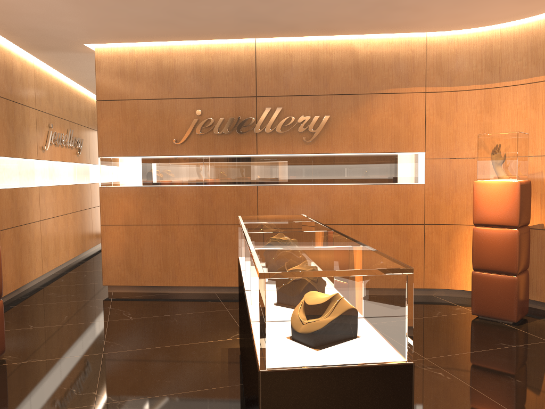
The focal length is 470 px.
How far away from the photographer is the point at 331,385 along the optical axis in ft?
5.94

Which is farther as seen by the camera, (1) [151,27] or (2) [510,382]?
(1) [151,27]

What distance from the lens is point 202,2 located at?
15.5 feet

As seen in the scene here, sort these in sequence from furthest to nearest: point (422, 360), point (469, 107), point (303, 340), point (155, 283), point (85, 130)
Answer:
point (85, 130) → point (155, 283) → point (469, 107) → point (422, 360) → point (303, 340)

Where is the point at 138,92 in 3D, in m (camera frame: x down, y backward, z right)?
(-1.47, -6.23, -1.77)

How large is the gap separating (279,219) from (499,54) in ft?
12.1

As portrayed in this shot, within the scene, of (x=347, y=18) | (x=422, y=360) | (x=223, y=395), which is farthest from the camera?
(x=347, y=18)

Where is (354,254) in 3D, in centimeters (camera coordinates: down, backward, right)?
(23, -213, 37)

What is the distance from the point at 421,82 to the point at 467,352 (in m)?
3.35

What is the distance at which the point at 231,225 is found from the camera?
625 cm

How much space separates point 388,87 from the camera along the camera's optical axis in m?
5.96

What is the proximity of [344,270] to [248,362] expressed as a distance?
1.03 m

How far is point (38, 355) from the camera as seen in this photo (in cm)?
422

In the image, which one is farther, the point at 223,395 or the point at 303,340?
the point at 223,395

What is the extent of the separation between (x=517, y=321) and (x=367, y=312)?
3.84m

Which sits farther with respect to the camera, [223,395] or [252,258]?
[223,395]

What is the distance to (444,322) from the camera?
5025 millimetres

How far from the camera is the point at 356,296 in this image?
5.92 ft

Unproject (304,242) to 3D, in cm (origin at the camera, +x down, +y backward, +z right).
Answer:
(20, -253, 17)

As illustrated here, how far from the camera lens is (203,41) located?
6.12 m

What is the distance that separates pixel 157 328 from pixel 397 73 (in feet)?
13.7

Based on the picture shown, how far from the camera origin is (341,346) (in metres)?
1.81

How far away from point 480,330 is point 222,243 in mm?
3238
